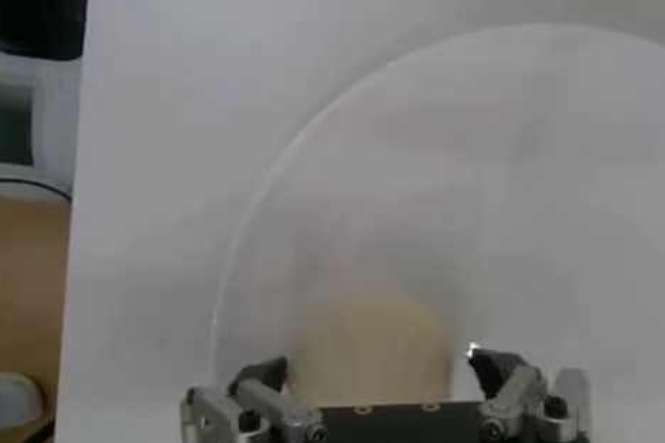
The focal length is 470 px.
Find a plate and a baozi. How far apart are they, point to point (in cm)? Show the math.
Plate: at (536, 200), depth ≈ 22.7 cm
Baozi: at (374, 341), depth ≈ 23.3 cm
Offset across the image ≈ 10.5 cm
Depth offset = 23.3 − 22.7 = 0.6 cm
Distance = √(offset across the image² + depth offset²) = √(10.5² + 0.6²) = 10.5 cm
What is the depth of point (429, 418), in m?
0.158
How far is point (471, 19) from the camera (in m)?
0.229
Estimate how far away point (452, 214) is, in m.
0.225
